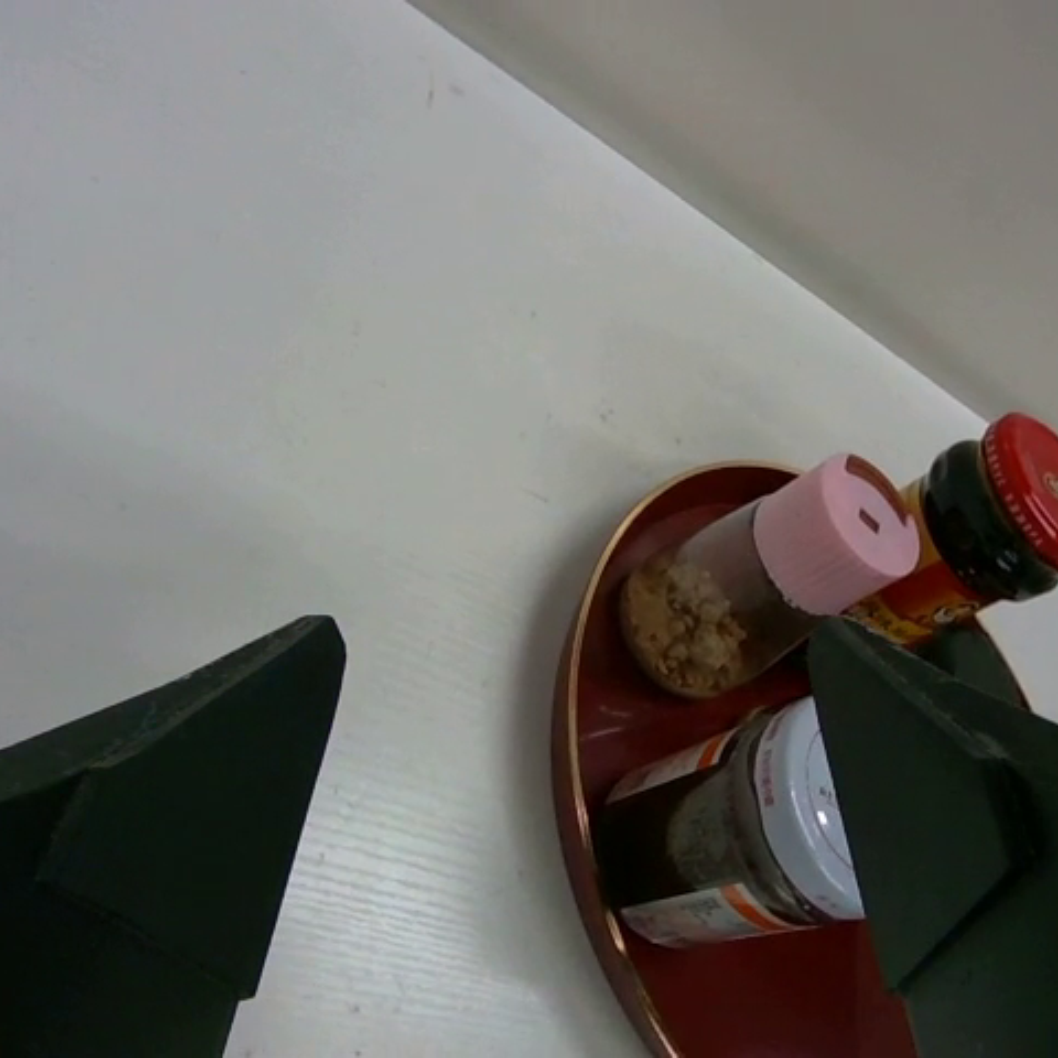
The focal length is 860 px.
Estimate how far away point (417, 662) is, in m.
0.29
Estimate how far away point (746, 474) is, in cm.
40.5
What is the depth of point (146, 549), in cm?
25.5
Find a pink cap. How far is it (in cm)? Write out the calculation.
Position in the image: (838, 534)
Endpoints: (799, 476), (868, 594)
Size in the image = √((868 − 799)² + (594 − 476)²) = 137 px
Actual size ≈ 4.5 cm
Distance from the camera = focal length × actual size ÷ size in the image = 860 × 4.5 ÷ 137 = 28.2 cm
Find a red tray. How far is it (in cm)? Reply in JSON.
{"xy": [794, 992], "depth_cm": 31.5}
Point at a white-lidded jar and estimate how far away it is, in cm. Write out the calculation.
Position in the image: (719, 838)
Endpoints: (696, 746), (743, 938)
Size in the image = √((743 − 696)² + (938 − 746)²) = 198 px
Actual size ≈ 5.7 cm
Distance from the camera = focal length × actual size ÷ size in the image = 860 × 5.7 ÷ 198 = 24.8 cm
